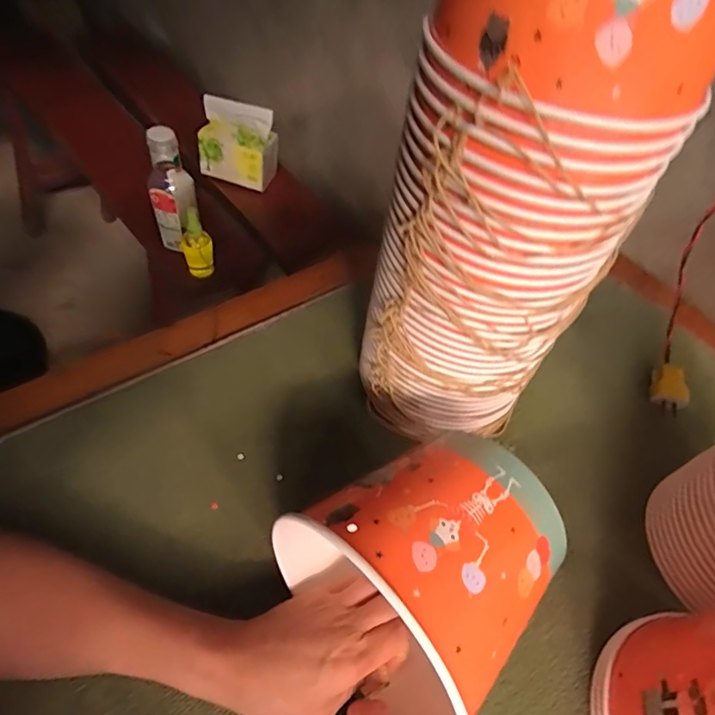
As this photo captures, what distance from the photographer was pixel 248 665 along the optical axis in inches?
11.50

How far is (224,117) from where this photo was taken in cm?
97.6

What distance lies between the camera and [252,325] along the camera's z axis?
0.537m

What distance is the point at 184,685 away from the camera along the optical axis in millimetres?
289

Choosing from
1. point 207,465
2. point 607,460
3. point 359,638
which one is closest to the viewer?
point 359,638

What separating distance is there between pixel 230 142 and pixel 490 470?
2.871ft

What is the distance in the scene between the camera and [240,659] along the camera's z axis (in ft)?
0.966

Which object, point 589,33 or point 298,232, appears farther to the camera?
point 298,232

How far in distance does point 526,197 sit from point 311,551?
0.280 m

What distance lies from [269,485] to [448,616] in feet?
0.733

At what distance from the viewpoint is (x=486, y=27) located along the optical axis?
0.234 metres

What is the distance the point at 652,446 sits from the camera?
495 mm

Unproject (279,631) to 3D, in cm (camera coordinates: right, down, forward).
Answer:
(-5.1, 18.2, 31.2)

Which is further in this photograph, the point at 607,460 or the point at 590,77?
the point at 607,460

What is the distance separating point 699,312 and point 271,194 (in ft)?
2.741

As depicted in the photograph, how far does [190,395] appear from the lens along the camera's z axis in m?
0.457

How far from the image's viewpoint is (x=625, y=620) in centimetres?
37.7

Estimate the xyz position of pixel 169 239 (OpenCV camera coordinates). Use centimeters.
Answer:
(-31.5, -19.4, 86.2)

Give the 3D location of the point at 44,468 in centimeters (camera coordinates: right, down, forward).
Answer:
(-26.0, 9.5, 41.6)

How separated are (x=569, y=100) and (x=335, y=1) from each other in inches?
49.40

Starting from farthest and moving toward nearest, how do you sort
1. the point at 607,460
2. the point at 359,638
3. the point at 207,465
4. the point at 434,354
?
the point at 607,460 > the point at 207,465 > the point at 434,354 > the point at 359,638

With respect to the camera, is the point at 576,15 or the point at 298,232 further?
the point at 298,232

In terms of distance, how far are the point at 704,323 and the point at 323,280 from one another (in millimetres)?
508
